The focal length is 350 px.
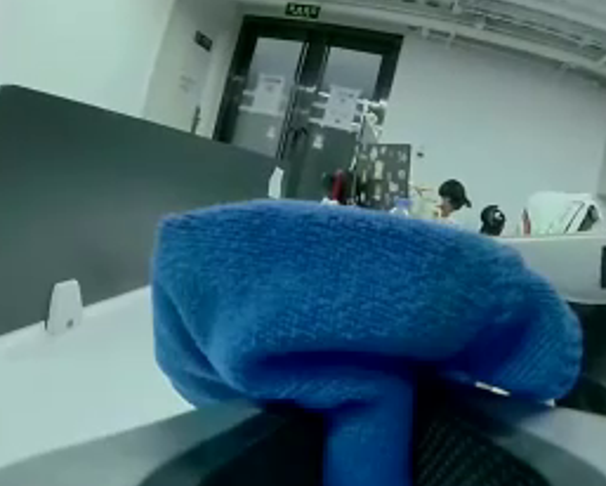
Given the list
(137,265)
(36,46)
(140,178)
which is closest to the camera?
(140,178)

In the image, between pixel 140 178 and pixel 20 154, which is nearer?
pixel 20 154

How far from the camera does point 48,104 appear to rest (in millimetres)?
290

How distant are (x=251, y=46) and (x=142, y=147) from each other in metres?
4.13

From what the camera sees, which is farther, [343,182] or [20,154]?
[343,182]

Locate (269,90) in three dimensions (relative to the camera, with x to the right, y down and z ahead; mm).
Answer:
(-409, -1756, 3934)

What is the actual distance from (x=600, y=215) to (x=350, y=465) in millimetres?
2197

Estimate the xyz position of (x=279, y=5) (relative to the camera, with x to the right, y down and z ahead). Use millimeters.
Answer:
(-308, -2521, 3367)

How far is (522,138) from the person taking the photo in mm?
3096

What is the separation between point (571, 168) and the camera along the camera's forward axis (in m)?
2.97

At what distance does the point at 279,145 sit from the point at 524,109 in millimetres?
2686

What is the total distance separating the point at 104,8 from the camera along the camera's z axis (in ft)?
6.99

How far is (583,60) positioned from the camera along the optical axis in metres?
2.49

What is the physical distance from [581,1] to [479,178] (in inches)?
73.82

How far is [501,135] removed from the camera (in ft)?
10.37

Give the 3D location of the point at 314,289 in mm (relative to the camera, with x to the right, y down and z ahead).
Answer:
(2, 10, 76)

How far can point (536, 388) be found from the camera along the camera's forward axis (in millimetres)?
73

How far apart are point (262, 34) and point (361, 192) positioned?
3.42 m

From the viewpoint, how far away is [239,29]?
379.5 centimetres

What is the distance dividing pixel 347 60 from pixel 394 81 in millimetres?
613

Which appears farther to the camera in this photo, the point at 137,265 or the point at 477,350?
the point at 137,265

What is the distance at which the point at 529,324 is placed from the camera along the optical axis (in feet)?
0.24

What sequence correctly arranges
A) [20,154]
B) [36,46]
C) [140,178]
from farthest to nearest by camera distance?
[36,46], [140,178], [20,154]
